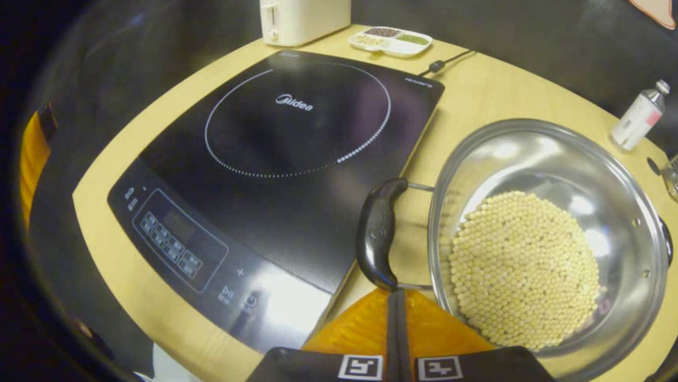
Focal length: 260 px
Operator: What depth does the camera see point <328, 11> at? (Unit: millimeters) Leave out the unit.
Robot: 418
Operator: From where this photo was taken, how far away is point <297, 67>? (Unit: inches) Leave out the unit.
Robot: 11.4
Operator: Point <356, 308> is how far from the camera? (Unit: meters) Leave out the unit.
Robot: 0.111
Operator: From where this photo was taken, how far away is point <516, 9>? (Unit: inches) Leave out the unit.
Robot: 11.4
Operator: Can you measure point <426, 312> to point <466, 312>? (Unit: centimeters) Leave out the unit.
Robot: 9.4
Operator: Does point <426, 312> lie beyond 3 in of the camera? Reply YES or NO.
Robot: YES.
